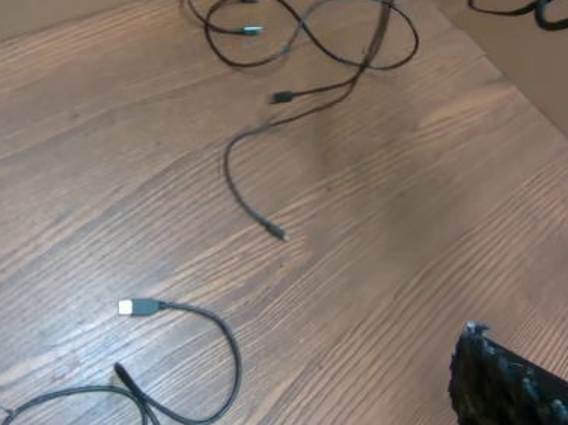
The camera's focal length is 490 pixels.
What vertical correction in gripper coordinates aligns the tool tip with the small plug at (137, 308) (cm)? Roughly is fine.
It's 28 centimetres down.
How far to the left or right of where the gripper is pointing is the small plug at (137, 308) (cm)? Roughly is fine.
About 9 centimetres left, I think.
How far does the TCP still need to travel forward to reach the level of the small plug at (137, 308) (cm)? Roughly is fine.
The small plug at (137, 308): 33 centimetres.
